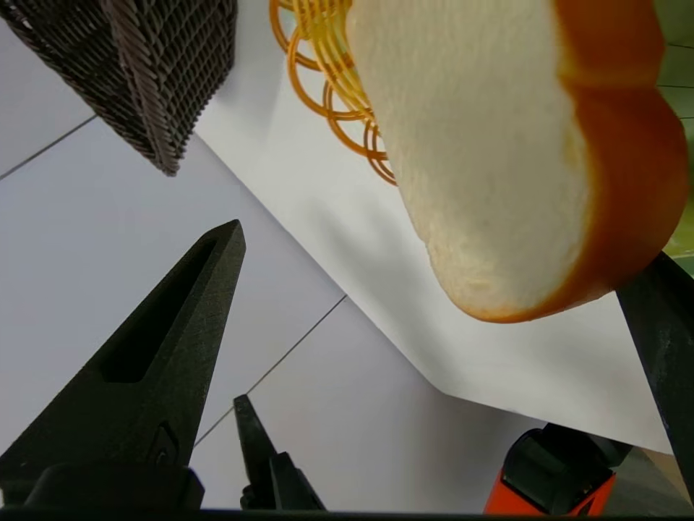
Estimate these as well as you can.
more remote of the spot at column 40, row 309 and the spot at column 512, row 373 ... The spot at column 40, row 309.
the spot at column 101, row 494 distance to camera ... 5.6 cm.
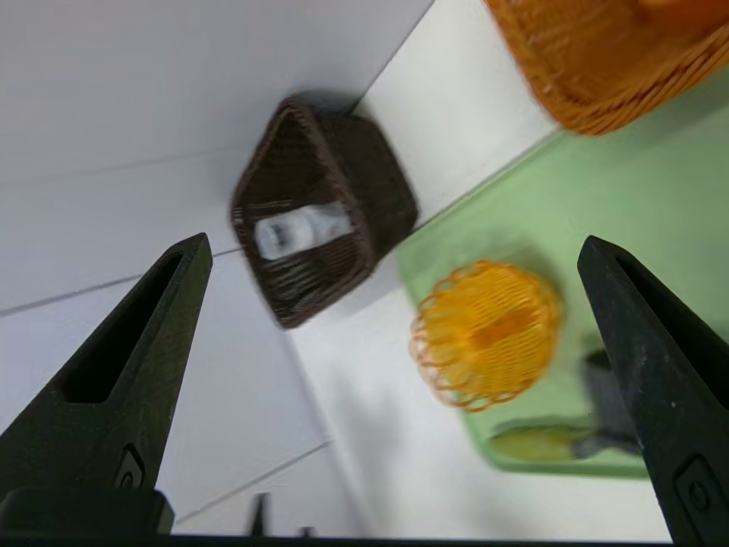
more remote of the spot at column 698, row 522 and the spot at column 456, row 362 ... The spot at column 456, row 362.
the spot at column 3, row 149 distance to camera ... 37.8 cm.
